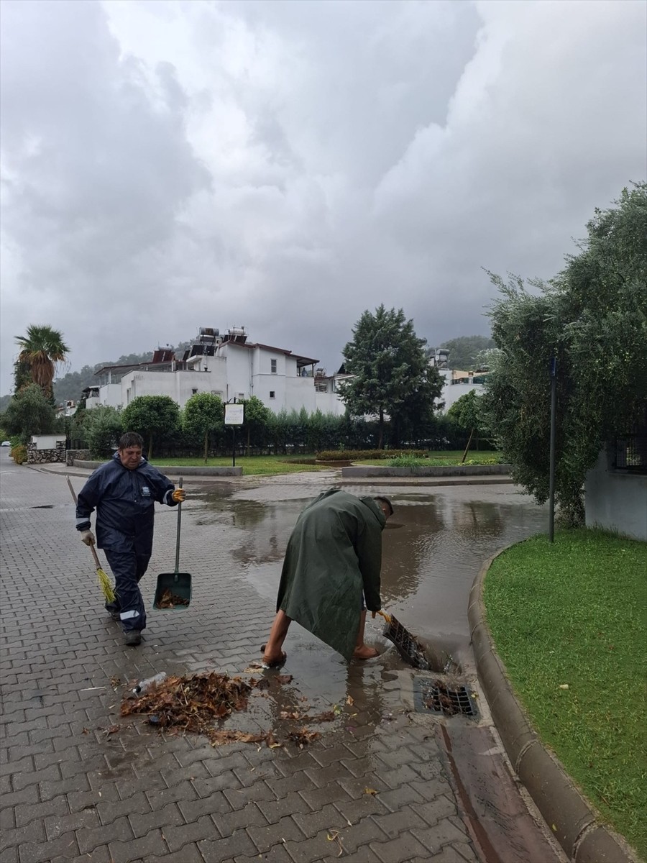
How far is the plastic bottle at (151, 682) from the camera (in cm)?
435.9
